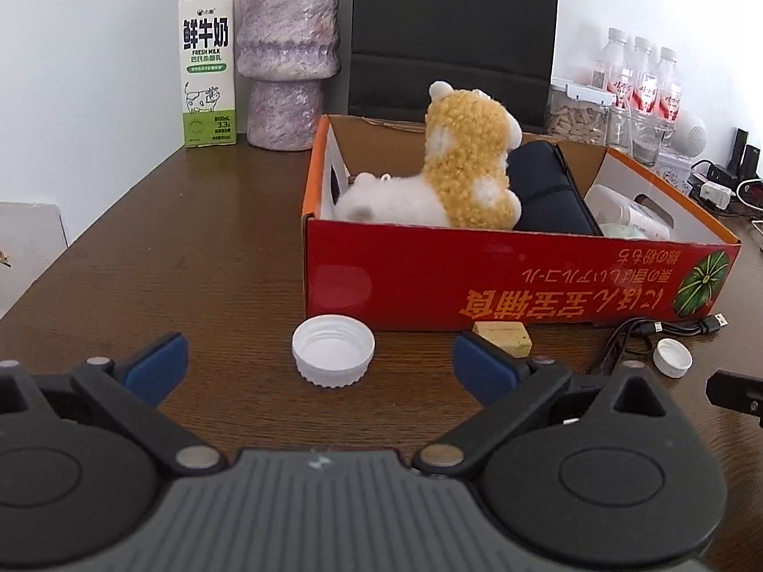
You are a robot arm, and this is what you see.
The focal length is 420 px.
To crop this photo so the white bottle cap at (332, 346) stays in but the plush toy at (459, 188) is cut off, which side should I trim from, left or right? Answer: right
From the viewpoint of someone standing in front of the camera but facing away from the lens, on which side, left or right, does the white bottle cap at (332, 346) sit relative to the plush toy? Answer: left
